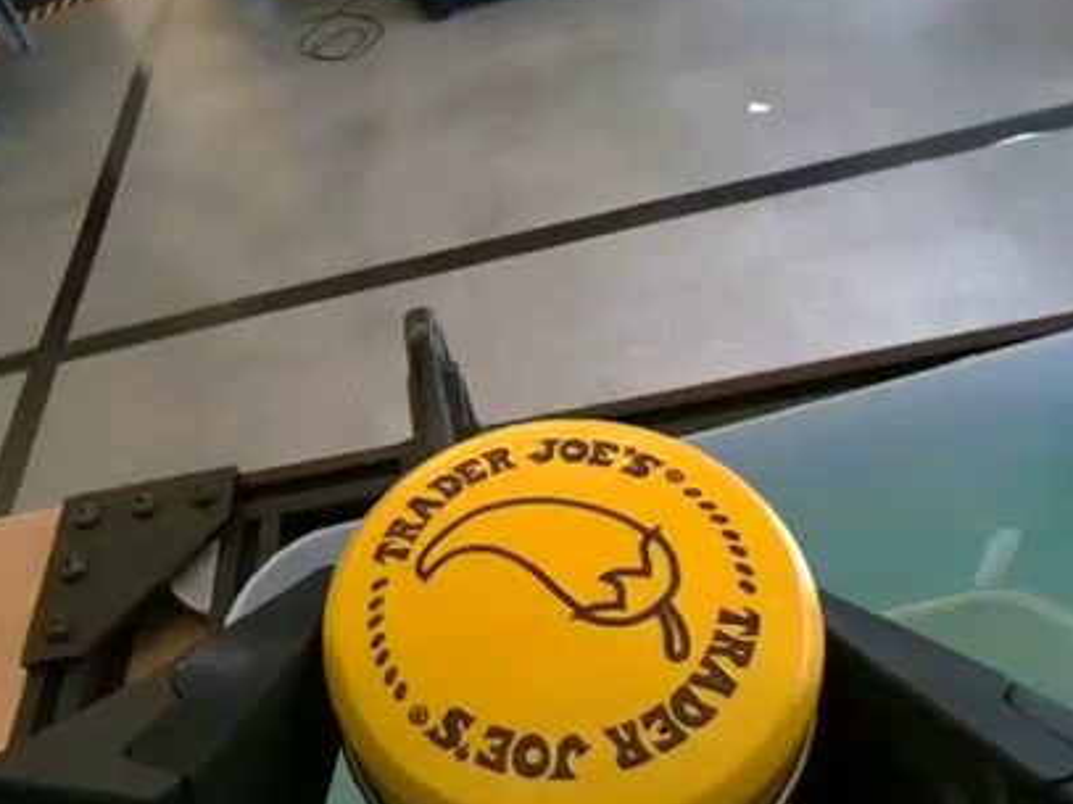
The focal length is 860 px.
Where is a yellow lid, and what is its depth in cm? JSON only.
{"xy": [573, 615], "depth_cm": 7.7}
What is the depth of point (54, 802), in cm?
4.5
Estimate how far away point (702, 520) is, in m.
0.083
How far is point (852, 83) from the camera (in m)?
1.738
